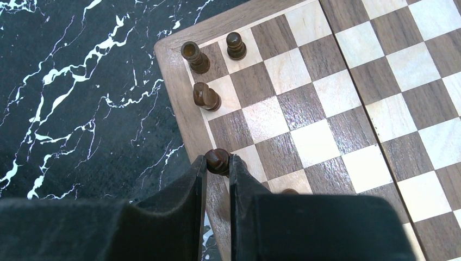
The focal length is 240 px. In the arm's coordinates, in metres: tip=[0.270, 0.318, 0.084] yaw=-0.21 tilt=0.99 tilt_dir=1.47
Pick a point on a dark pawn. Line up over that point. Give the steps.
Dark pawn: at (236, 44)
Going straight down, the gripper lands at: (218, 160)
Error right in the picture ≈ 0.010 m
Error up in the picture ≈ 0.084 m
Picture right, in the arm's axes = (cos(yaw), sin(yaw)) = (cos(-0.21), sin(-0.21)) = (0.978, -0.208)
Picture up, in the arm's axes = (-sin(yaw), cos(yaw)) = (0.208, 0.978)
Move = error right · picture right + error up · picture up = 0.010 · (0.978, -0.208) + 0.084 · (0.208, 0.978) = (0.027, 0.080) m
New position = tip + move = (0.270, 0.318) + (0.027, 0.080) = (0.297, 0.398) m
Distance to move = √(0.027² + 0.080²) = 0.084 m
Lined up to begin with (within 0.02 m)? 0.084 ≥ 0.02, so no
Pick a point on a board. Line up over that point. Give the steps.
Board: at (336, 119)
Going straight down, the gripper lands at: (218, 160)
Error right in the picture ≈ 0.085 m
Error up in the picture ≈ 0.030 m
Picture right, in the arm's axes = (cos(yaw), sin(yaw)) = (cos(-0.21), sin(-0.21)) = (0.978, -0.208)
Picture up, in the arm's axes = (-sin(yaw), cos(yaw)) = (0.208, 0.978)
Move = error right · picture right + error up · picture up = 0.085 · (0.978, -0.208) + 0.030 · (0.208, 0.978) = (0.089, 0.012) m
New position = tip + move = (0.270, 0.318) + (0.089, 0.012) = (0.359, 0.330) m
Distance to move = √(0.089² + 0.012²) = 0.090 m
Lined up to begin with (within 0.02 m)? 0.090 ≥ 0.02, so no
